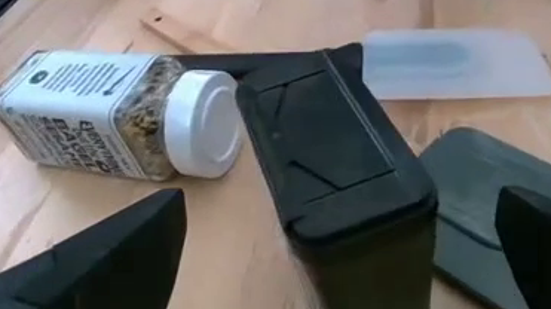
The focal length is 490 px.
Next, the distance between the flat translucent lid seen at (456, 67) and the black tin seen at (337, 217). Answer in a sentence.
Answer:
Between the flat translucent lid seen at (456, 67) and the black tin seen at (337, 217), the distance is 6.1 in.
